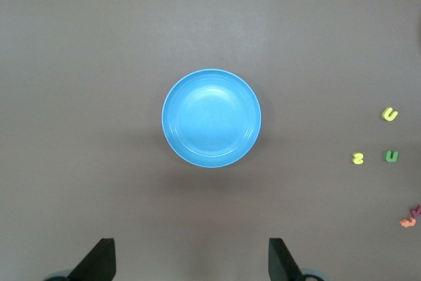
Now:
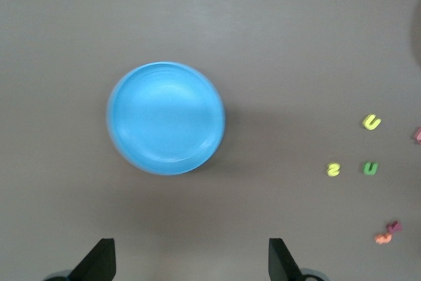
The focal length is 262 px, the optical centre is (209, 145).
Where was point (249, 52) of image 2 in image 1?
[280, 58]
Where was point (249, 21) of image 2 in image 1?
[279, 33]
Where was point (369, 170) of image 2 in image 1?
[390, 157]
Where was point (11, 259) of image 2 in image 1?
[67, 253]
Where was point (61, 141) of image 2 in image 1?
[117, 142]
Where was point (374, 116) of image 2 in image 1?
[391, 108]
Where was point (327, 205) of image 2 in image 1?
[354, 191]
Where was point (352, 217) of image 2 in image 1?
[378, 203]
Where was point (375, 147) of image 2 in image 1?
[394, 137]
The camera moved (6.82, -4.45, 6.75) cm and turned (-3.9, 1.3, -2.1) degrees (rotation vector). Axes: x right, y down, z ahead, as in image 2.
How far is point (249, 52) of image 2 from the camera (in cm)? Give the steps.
In image 1: (280, 58)
Lens distortion: small
With the camera's turn undone = (280, 58) rotated by (3.9, -1.3, 2.1) degrees = (279, 41)
Shift in x = 279 - 249 = 30 px
Pixels from centre = 279 - 209 = 70 px
Depth = (focal length * move right - pixels from centre * move ahead) / shift = (262 * 6.82 - 70 * 6.75) / 30 = (1786.84 - 472.5) / 30 = 1314.34 / 30 = 43.8 cm
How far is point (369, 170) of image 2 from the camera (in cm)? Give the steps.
In image 1: (390, 157)
Lens distortion: small
With the camera's turn undone = (390, 157) rotated by (3.9, -1.3, 2.1) degrees = (381, 146)
Shift in y = 146 - 170 = -24 px
Pixels from centre = 146 - 145 = 1 px
Depth = (focal length * move down - pixels from centre * move ahead) / shift = (262 * (-4.45) - 1 * 6.75) / (-24) = (-1165.9 - 6.75) / (-24) = -1172.65 / (-24) = 48.9 cm
